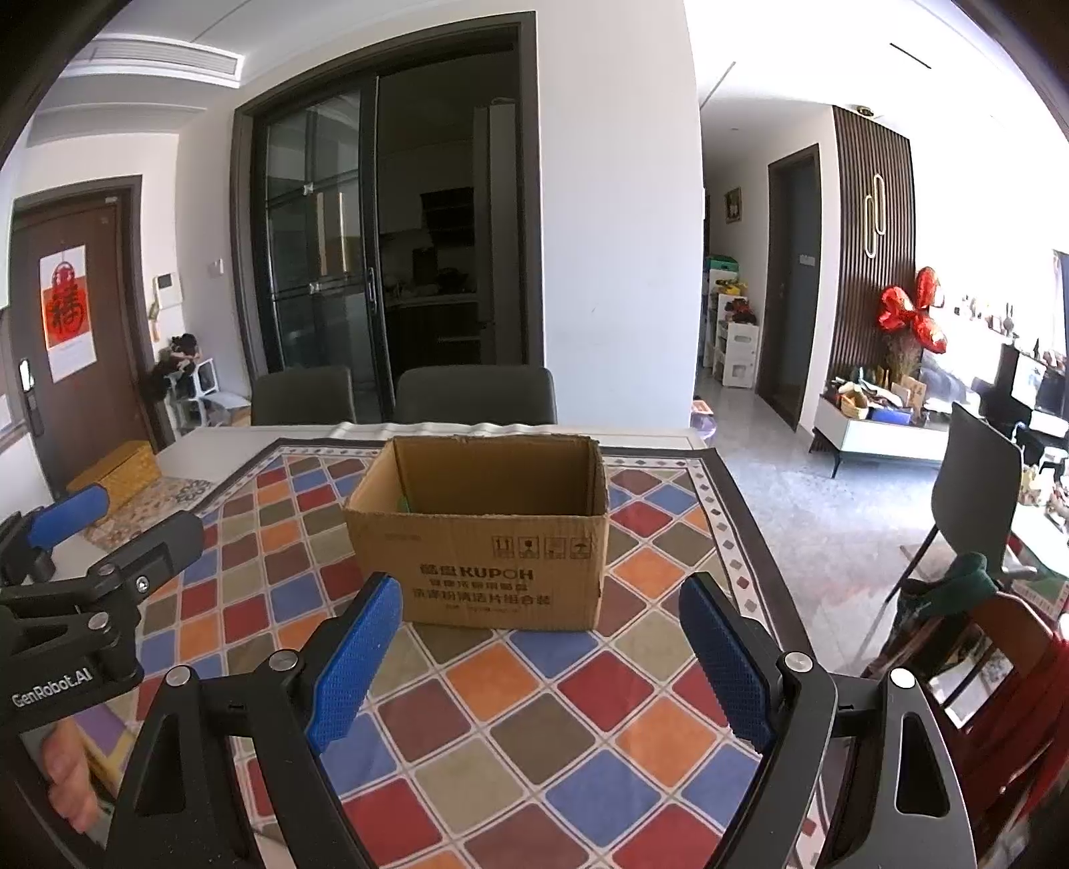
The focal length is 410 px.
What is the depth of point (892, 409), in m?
1.707
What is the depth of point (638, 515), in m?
0.569
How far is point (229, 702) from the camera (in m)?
0.052
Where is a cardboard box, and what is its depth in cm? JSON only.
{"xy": [492, 532], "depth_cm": 32.6}
